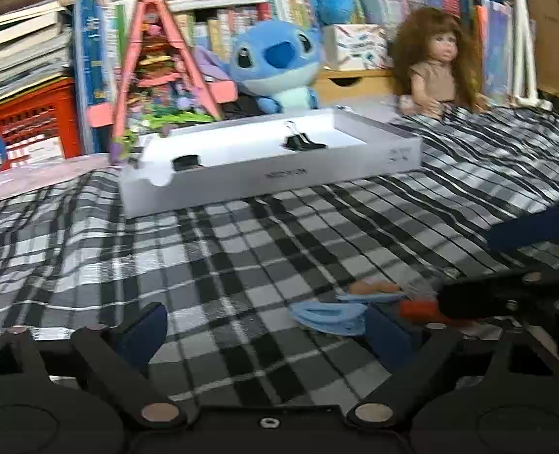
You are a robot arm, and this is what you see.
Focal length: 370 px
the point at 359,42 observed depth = 65.5 centimeters
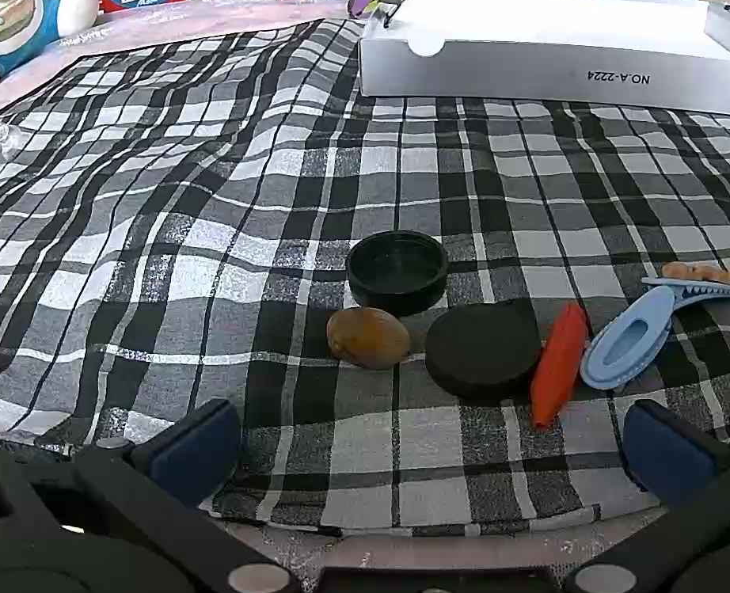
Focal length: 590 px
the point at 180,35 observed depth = 48.6 centimeters
